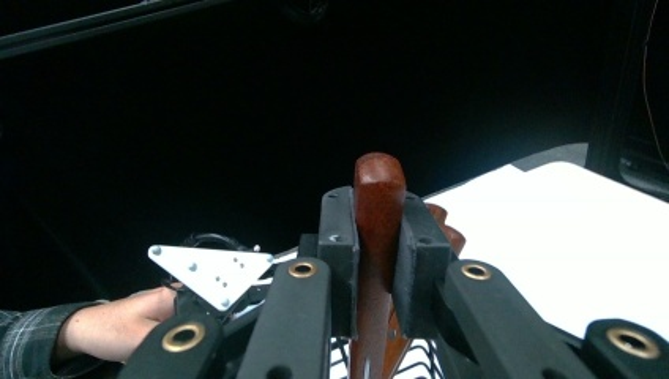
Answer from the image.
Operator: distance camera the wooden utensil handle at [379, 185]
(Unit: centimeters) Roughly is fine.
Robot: From where the picture was taken, the wooden utensil handle at [379, 185] is about 8 centimeters away.
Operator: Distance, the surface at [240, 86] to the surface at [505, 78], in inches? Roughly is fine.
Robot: The distance from the surface at [240, 86] to the surface at [505, 78] is 34 inches.
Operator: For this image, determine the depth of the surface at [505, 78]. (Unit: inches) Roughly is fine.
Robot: The camera is separated from the surface at [505, 78] by 45 inches.
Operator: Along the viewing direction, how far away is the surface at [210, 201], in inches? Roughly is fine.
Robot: In this image, the depth of the surface at [210, 201] is roughly 42 inches.
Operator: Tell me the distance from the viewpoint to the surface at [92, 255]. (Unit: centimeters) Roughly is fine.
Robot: Measured from the camera, the surface at [92, 255] is 106 centimeters away.
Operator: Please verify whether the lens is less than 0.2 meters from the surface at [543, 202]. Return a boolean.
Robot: false
